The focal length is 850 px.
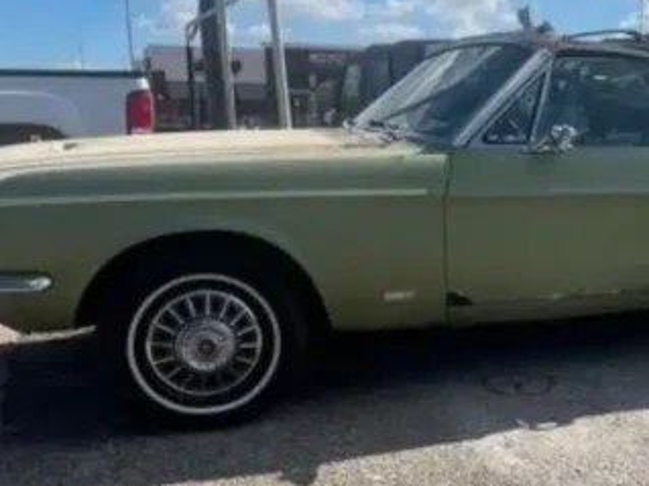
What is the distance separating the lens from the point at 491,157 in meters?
3.63

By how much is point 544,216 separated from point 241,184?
4.33 ft

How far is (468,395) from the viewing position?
3852mm

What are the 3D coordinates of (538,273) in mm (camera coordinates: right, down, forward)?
(965, 138, 3738)

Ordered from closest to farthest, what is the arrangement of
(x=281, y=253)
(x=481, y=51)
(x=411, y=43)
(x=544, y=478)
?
(x=544, y=478), (x=281, y=253), (x=481, y=51), (x=411, y=43)

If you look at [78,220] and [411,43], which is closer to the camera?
[78,220]

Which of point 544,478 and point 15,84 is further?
point 15,84

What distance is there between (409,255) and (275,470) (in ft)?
3.37

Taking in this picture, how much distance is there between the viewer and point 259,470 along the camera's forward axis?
10.5 ft

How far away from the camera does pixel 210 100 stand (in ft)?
36.7

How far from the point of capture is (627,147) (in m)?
3.82

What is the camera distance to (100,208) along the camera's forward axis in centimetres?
336

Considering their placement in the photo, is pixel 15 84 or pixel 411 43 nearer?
pixel 15 84

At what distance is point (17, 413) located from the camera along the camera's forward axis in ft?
12.7

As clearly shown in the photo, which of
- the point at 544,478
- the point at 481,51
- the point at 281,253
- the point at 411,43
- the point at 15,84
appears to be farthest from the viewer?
the point at 411,43

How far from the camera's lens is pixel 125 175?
3392mm

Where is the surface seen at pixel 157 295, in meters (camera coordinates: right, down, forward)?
(-0.64, 0.21, 3.47)

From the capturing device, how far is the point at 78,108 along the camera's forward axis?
300 inches

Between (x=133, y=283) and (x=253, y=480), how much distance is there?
91 cm

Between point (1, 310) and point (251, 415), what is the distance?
1.03 m

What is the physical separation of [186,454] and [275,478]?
43cm

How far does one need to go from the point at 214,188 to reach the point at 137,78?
4.62 m

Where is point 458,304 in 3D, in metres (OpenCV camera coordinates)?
(0.60, 0.27, 3.71)
